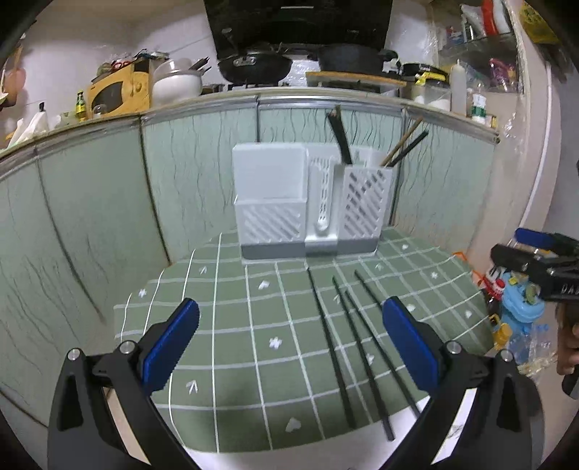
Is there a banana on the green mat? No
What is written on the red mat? The mat is green, not red
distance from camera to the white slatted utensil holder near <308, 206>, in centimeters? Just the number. 32.5
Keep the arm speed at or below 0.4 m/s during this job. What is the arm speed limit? 0.4 m/s
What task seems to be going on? Putting chopsticks in the holder
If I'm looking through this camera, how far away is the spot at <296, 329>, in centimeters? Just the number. 25.1
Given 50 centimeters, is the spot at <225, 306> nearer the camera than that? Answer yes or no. yes
